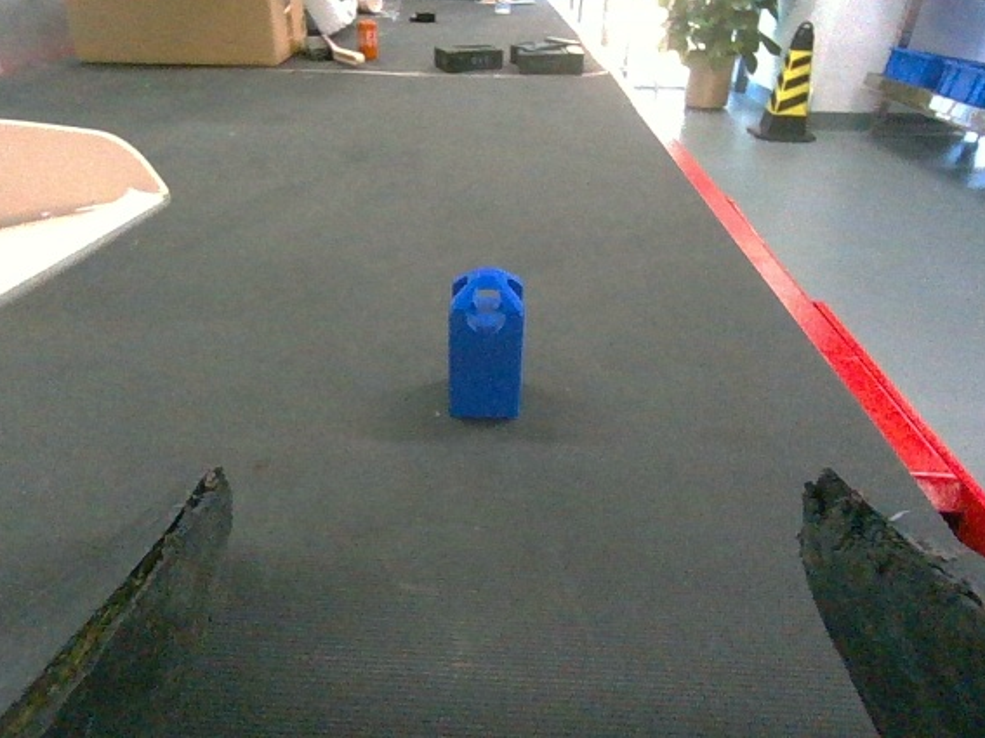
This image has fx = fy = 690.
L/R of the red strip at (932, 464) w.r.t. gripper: Right
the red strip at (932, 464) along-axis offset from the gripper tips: 25.7 centimetres
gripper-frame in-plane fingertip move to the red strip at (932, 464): Right 28.8 centimetres; down 21.6 centimetres
